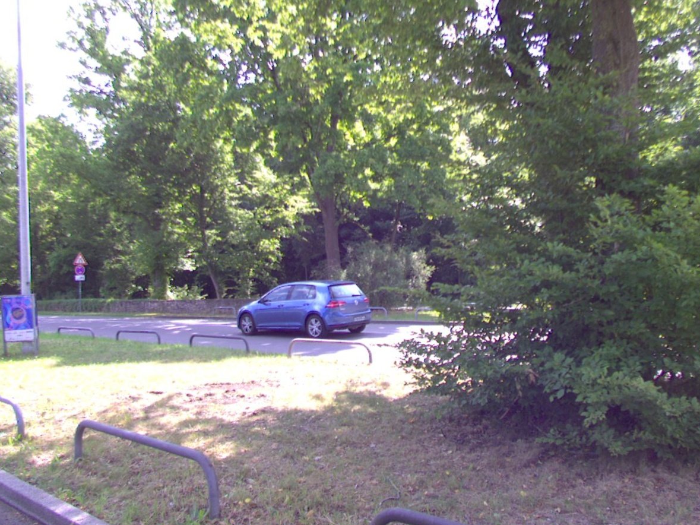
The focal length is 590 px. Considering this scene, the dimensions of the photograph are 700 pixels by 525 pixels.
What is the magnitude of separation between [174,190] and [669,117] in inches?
1083

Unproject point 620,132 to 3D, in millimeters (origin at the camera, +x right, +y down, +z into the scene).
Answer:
(1917, -897, 4206)

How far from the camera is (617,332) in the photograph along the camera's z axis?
4064mm

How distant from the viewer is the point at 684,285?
3.81m

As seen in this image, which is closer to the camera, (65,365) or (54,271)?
(65,365)

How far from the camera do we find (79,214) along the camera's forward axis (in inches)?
1577

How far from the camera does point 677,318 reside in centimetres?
388

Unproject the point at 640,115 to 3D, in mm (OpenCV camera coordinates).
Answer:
(2265, -1111, 4625)

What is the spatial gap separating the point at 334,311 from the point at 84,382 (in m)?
6.87

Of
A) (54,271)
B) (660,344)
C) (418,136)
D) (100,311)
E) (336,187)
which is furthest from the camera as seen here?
(54,271)

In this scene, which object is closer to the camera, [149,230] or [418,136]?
[418,136]

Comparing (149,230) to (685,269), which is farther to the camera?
(149,230)

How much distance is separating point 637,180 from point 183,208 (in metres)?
30.2

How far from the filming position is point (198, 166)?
1166 inches

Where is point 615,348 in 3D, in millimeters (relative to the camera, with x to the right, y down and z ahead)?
(2063, 653, 4548)

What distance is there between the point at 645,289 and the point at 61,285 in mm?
49452

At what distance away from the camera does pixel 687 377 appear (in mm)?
4566

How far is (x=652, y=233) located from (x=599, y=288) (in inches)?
19.7

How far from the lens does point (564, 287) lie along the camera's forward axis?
449 cm

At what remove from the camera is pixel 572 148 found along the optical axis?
466cm

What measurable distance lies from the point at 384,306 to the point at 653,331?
10861 millimetres

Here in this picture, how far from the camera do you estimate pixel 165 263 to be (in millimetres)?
36980

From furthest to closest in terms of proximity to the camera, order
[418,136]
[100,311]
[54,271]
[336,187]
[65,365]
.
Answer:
[54,271], [100,311], [336,187], [65,365], [418,136]
